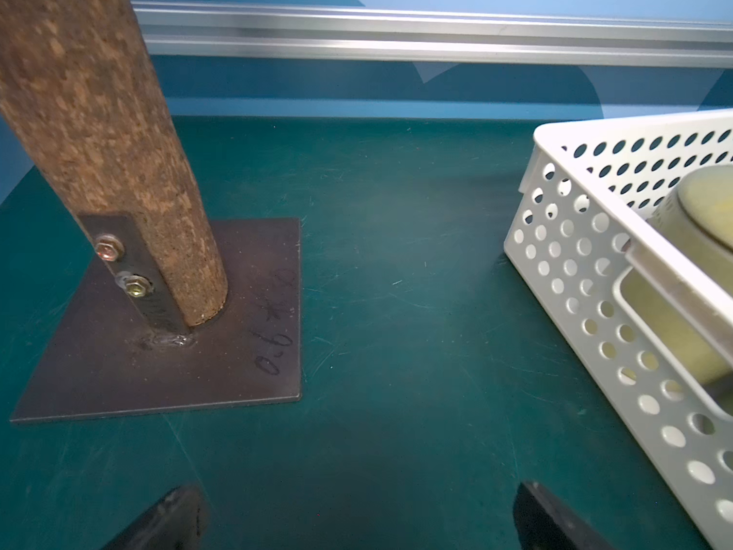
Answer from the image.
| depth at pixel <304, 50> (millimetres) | 304 |
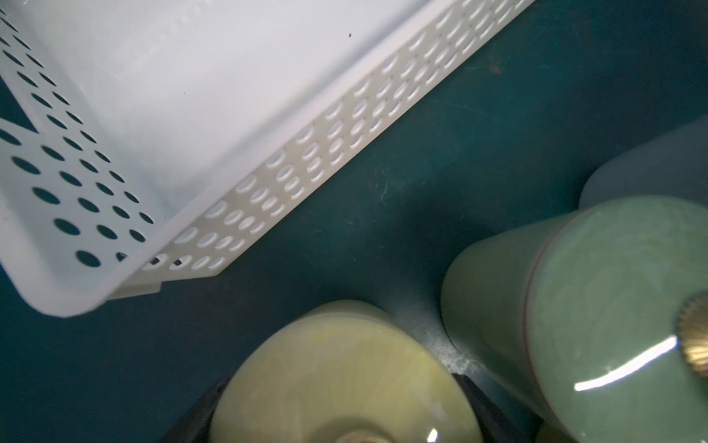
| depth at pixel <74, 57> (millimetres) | 169 |
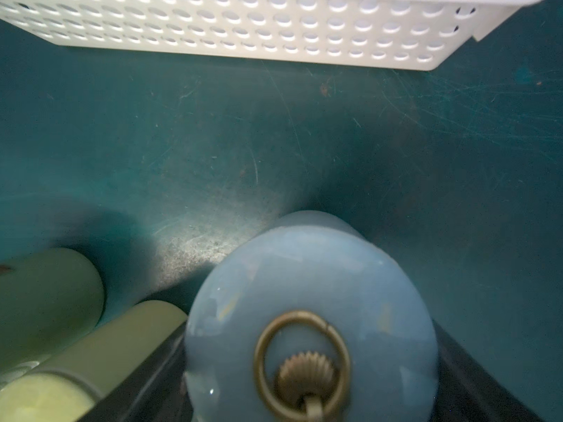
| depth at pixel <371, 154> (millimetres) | 181 |
